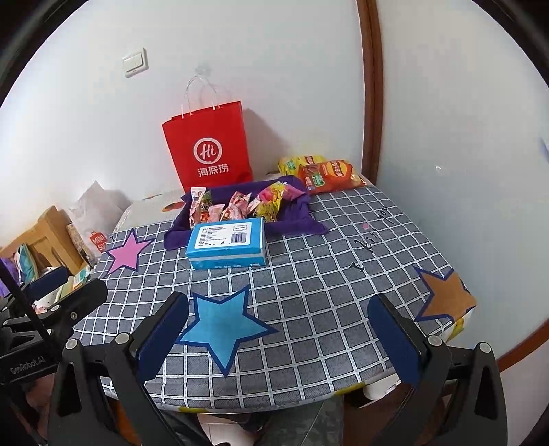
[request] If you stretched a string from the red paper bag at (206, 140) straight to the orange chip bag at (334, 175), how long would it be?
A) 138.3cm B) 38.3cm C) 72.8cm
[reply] B) 38.3cm
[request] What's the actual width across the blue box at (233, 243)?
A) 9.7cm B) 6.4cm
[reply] A) 9.7cm
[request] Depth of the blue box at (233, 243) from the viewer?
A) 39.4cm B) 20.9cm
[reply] A) 39.4cm
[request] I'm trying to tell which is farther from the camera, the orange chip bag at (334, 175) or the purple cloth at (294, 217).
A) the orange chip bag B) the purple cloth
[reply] A) the orange chip bag
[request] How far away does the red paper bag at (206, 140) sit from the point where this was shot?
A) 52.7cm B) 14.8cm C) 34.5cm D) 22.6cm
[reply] A) 52.7cm
